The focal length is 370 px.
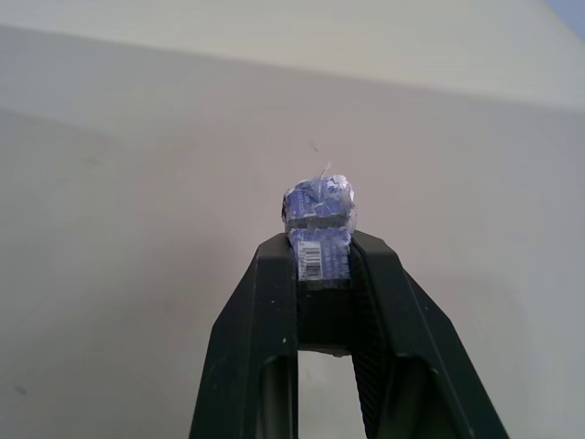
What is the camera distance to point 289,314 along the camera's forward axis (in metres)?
0.06

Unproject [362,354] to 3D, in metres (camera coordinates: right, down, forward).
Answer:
(0.013, 0.026, 0.070)

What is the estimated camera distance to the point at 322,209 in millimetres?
87

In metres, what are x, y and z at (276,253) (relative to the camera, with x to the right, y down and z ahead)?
(-0.003, 0.007, 0.079)

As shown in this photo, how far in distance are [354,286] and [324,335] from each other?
0.01 m

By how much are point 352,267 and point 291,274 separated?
0.050ft

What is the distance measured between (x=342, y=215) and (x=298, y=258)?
1.5cm

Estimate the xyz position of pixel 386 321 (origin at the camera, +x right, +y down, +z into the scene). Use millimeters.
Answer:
(16, 17, 62)

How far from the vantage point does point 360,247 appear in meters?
0.08

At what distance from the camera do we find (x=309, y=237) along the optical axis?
0.08m

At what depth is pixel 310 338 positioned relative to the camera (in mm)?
76

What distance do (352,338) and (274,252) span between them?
25mm

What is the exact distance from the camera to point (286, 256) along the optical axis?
0.254 feet

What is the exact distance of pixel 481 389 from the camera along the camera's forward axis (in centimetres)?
5.9

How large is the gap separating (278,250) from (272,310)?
0.064ft

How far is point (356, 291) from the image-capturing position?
0.244ft

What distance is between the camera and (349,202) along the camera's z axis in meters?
0.09
